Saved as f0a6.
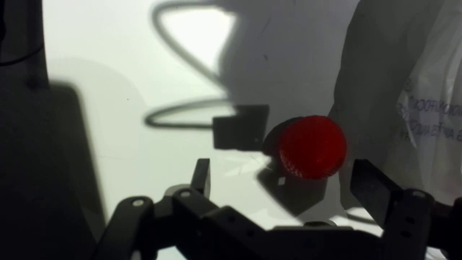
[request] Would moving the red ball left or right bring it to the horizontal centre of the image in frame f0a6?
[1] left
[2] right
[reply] 1
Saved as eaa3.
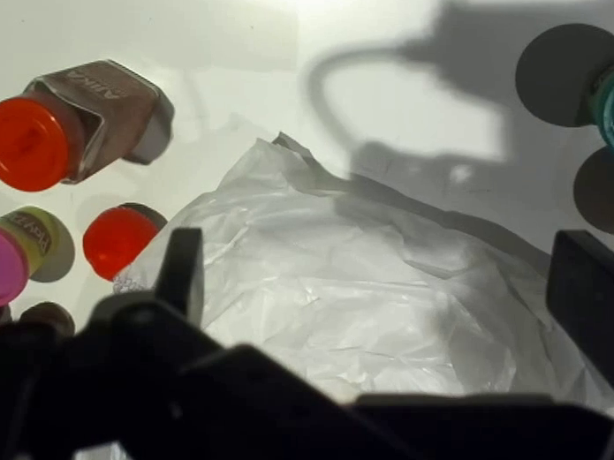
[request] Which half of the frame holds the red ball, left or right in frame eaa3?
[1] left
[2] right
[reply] 1
